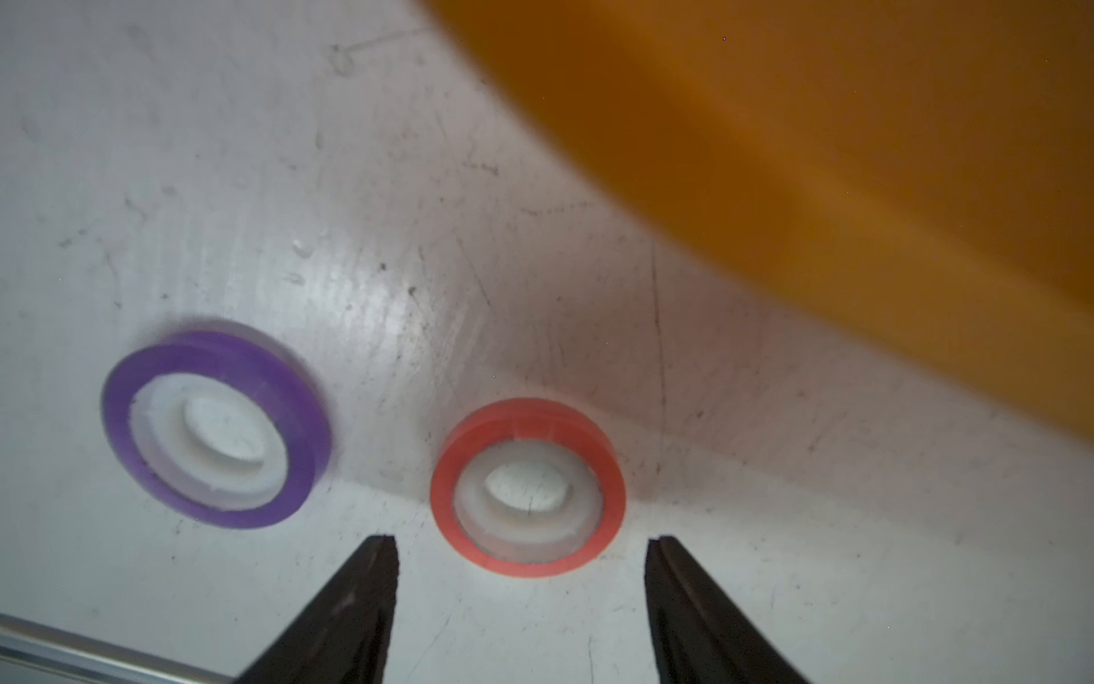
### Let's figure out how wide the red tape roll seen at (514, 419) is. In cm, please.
Approx. 5.3cm.

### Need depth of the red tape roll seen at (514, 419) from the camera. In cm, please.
Approx. 9.6cm.

